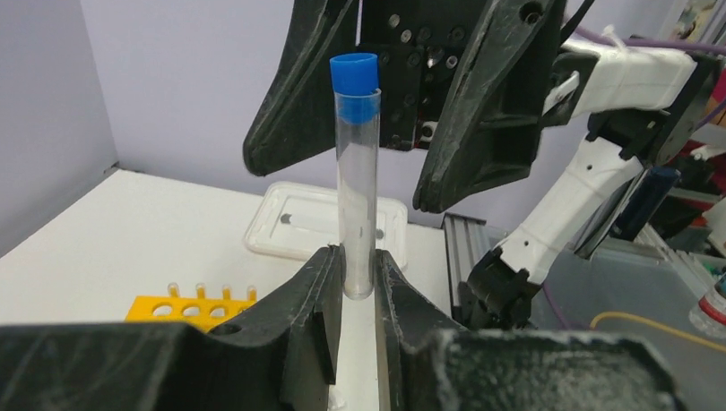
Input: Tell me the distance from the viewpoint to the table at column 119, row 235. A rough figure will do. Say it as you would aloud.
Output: Sixty-six centimetres
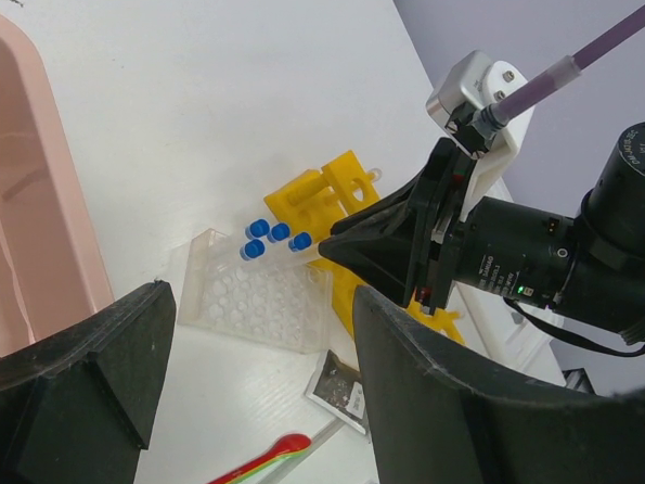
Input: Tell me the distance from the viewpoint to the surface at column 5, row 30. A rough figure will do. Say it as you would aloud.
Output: Twenty centimetres
